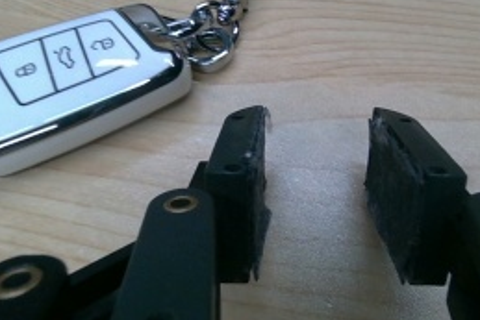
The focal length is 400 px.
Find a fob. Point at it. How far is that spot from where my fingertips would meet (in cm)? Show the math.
Where the fingertips would meet: pixel (316, 150), depth: about 11.2 cm
Fob: pixel (49, 87), depth: about 11.0 cm
Forward = object depth - fingertip depth = 11.0 - 11.2 = -0.2 cm
Right of the fingertips: about -7.4 cm
Down from the fingertips: about -1.7 cm
Total distance = sqrt(forward^2 + right^2 + down^2) = sqrt((-0.2)^2 + (-7.4)^2 + (-1.7)^2) = 7.6 cm
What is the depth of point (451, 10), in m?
0.15
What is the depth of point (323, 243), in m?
0.10
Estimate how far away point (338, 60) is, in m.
0.14
